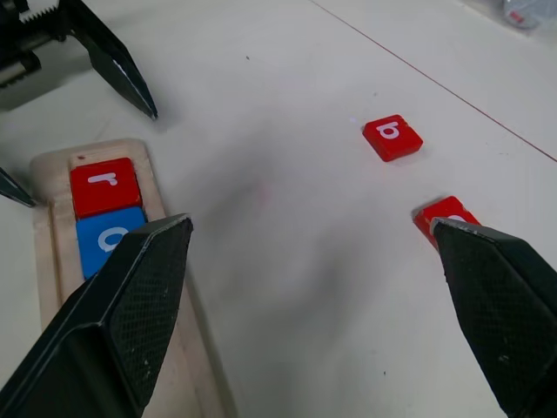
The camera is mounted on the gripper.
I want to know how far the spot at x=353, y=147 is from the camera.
10.1 inches
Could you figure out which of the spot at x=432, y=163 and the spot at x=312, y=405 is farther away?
the spot at x=432, y=163
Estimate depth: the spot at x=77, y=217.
6.9 inches
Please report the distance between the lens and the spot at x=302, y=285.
7.4 inches
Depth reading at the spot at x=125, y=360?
2.4 inches
